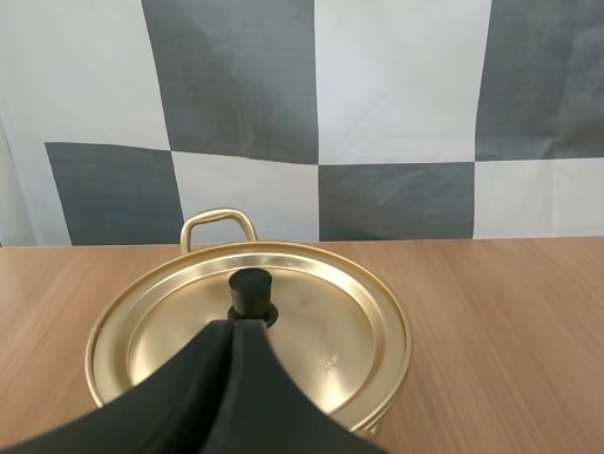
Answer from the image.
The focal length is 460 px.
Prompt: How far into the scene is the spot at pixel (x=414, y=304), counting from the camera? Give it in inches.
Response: 14.9 inches

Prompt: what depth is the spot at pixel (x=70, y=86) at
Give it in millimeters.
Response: 457 millimeters

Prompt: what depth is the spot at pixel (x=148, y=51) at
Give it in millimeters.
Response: 425 millimeters

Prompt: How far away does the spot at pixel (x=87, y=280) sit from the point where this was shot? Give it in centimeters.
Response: 41.2 centimeters

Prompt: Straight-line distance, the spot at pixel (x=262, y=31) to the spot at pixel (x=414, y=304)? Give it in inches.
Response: 10.9 inches

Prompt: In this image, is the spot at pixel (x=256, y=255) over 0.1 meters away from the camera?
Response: yes

